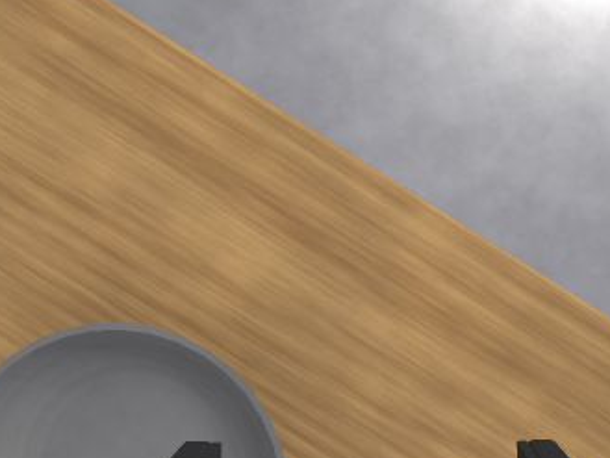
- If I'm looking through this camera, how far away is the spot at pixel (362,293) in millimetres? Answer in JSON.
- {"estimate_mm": 285}
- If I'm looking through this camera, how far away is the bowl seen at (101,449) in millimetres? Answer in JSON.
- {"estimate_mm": 299}
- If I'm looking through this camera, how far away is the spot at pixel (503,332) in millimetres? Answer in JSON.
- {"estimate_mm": 281}
